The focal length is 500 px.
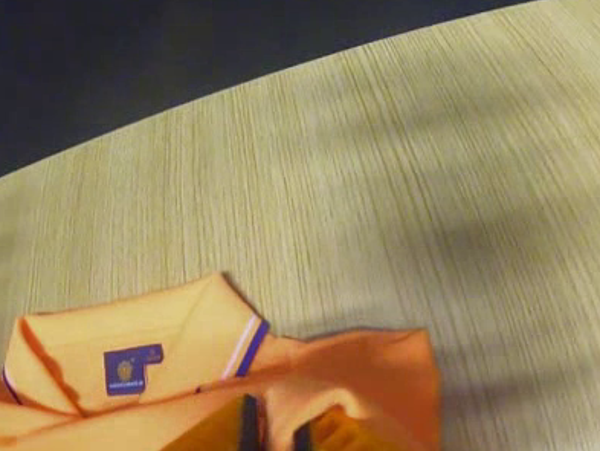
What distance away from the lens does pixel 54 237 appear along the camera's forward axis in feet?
1.186

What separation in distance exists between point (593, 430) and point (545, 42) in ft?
0.971

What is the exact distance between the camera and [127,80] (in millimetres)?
313

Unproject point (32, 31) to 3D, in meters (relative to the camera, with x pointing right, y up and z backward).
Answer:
(-0.163, 0.134, -0.247)

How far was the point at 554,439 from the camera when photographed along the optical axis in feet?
0.655

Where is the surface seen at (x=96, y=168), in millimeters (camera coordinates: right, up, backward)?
(-169, 52, -381)

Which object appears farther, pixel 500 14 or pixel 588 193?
pixel 500 14

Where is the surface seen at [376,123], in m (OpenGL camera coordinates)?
(0.053, 0.078, -0.324)

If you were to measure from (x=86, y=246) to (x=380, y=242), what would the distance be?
0.218 meters

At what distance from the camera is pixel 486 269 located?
0.841 ft

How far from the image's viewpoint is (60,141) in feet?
1.200

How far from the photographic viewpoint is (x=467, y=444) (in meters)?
0.214

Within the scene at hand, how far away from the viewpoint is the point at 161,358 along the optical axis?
280 mm

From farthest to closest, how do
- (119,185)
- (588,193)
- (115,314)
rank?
(119,185)
(115,314)
(588,193)

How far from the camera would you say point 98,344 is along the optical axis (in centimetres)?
29.7

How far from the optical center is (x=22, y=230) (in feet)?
1.235

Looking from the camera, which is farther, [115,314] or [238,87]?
[238,87]

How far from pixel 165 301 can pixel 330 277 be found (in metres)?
0.105

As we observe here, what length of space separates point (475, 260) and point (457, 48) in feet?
0.607

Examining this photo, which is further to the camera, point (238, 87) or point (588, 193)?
point (238, 87)

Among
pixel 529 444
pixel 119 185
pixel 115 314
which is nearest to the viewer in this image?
pixel 529 444

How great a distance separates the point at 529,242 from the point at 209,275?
0.627 feet

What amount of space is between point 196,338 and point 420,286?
0.133 metres
